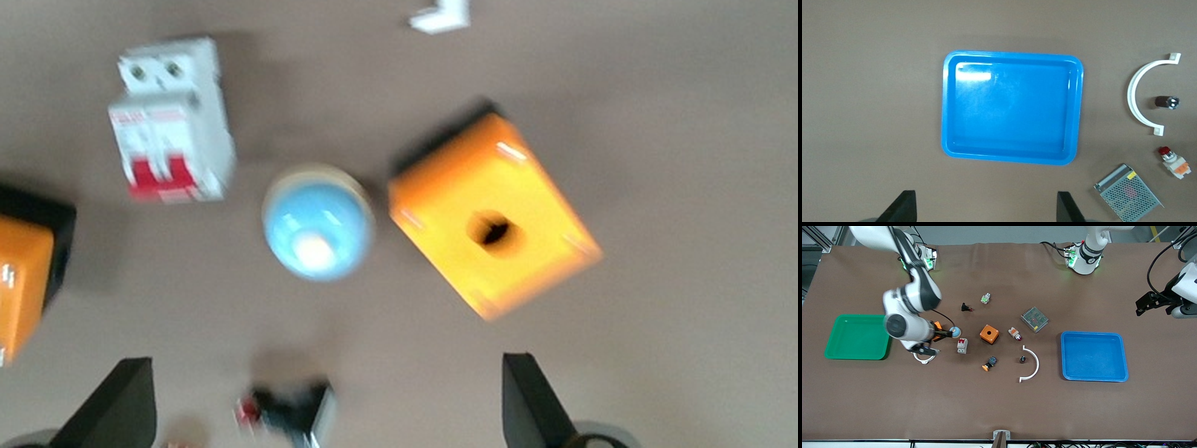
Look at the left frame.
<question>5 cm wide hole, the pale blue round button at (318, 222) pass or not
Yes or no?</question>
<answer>No.</answer>
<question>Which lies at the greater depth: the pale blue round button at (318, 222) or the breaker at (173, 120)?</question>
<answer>I think the pale blue round button.</answer>
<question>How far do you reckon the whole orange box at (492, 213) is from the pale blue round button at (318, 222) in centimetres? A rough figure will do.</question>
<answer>It's about 10 cm.</answer>
